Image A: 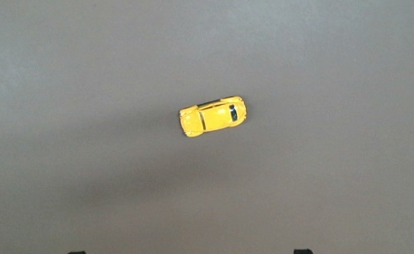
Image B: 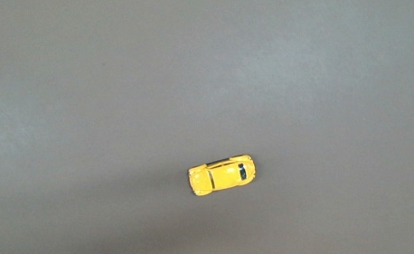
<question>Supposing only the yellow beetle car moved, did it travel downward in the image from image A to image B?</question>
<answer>Yes.</answer>
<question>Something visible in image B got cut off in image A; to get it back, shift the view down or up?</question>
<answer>Up.</answer>
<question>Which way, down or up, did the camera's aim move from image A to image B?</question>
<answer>Up.</answer>
